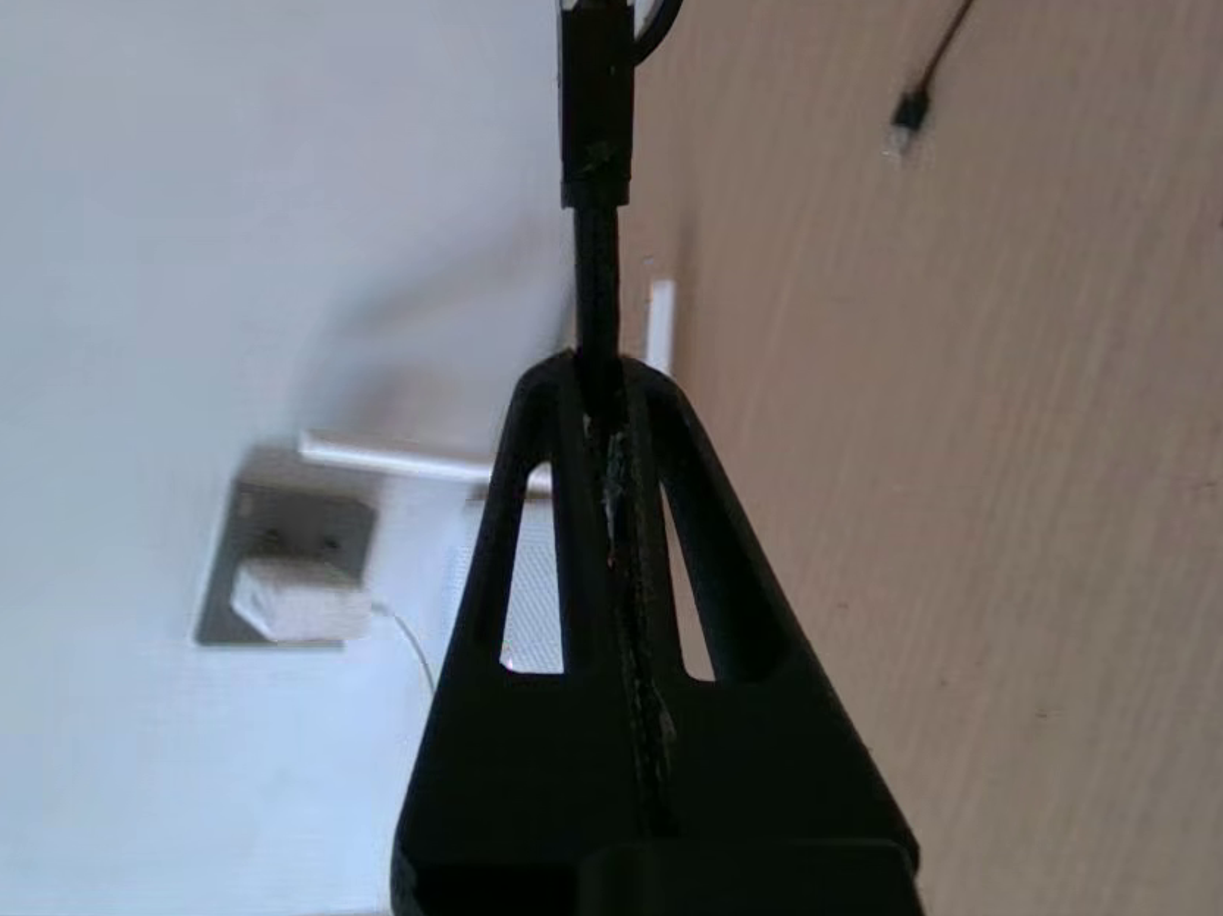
80 mm: is the white adapter wider than that? (yes/no) no
What's the real length of the white adapter, longest dimension? 72 mm
What's the z-distance of the dark grey wall socket from the camera? 502 mm
